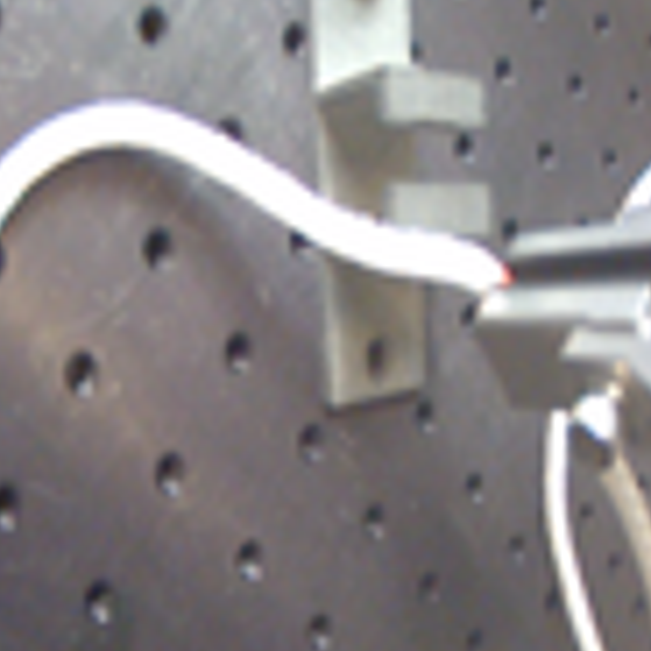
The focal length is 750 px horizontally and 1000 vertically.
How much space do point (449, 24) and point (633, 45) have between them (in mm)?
94

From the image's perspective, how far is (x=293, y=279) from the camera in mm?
168

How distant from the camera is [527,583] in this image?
0.216 meters

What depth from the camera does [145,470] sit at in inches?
5.86

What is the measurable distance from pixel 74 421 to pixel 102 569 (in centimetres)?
2.4

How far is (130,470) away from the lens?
147mm

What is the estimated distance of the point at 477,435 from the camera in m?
0.202

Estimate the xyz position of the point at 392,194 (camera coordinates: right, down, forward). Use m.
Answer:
(0.014, -0.020, 0.149)

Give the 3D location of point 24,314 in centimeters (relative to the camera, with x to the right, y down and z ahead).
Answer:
(-5.7, -0.1, 13.4)

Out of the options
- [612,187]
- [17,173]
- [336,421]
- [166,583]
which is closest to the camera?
[17,173]

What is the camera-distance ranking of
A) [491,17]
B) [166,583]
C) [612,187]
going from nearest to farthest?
[166,583] → [491,17] → [612,187]

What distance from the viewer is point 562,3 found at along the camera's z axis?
223 millimetres

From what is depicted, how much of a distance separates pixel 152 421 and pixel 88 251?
0.095 ft

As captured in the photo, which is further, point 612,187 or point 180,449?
point 612,187

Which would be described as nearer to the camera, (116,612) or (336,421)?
(116,612)

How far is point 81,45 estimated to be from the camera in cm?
13.9

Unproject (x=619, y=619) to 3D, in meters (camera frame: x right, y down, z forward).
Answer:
(0.105, 0.080, 0.245)

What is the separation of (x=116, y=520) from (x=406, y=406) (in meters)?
0.077

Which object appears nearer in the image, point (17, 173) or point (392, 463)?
point (17, 173)

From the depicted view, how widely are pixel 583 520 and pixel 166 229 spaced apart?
15.6 centimetres

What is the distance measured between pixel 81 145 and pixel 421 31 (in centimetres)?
9.6

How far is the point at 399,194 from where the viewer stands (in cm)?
15.0

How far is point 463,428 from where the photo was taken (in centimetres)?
19.9
